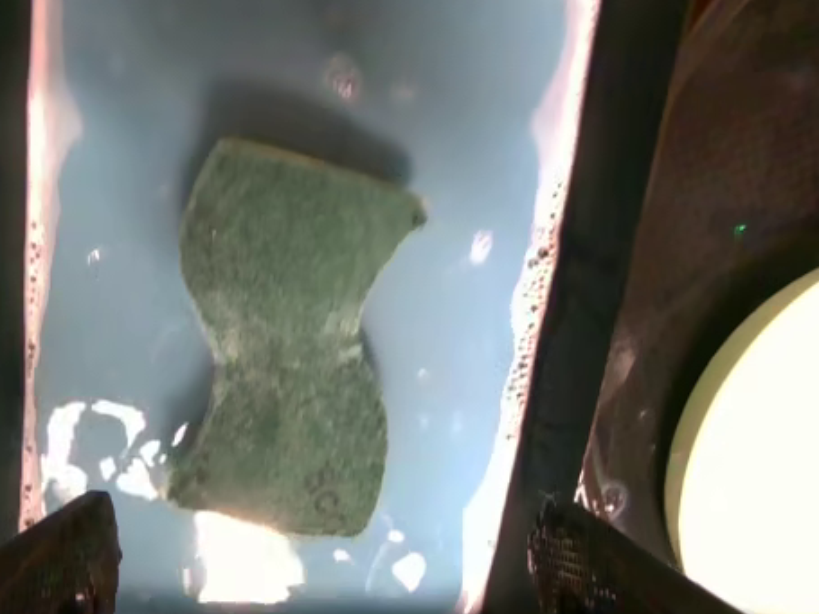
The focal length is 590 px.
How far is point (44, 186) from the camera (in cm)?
17.4
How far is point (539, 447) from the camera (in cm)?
21.0
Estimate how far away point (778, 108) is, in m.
0.211
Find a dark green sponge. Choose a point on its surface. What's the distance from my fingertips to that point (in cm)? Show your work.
Where the fingertips would meet: pixel (320, 525), depth ≈ 9.5 cm
Dark green sponge: pixel (296, 225), depth ≈ 16.4 cm
Ahead = object depth - fingertip depth = 16.4 - 9.5 = 6.9 cm
Right of the fingertips ≈ -0.8 cm
Down from the fingertips ≈ -6.0 cm
Straight-line distance = sqrt(ahead^2 + right^2 + down^2) = sqrt(6.9^2 + (-0.8)^2 + (-6.0)^2) = 9.2 cm
